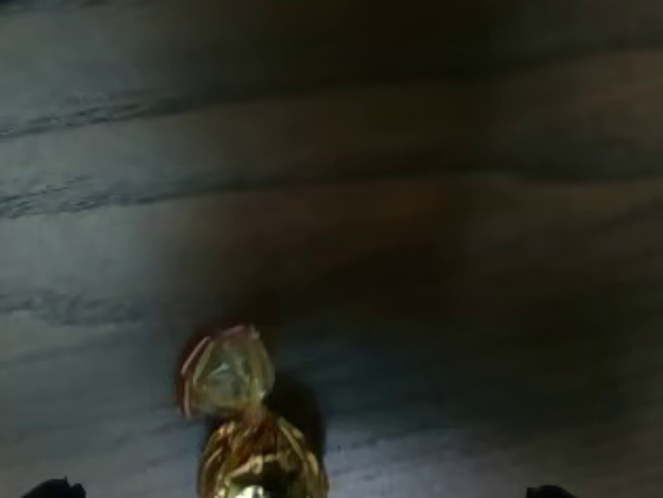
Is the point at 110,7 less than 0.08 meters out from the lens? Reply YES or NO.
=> NO.
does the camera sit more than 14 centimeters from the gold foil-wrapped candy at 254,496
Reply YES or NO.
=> NO.
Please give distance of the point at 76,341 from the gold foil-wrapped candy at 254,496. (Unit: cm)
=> 4.1 centimeters.
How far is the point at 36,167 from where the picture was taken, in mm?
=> 112 millimeters.
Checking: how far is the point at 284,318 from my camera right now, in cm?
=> 12.0 centimeters.
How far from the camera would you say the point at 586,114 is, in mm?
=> 115 millimeters.
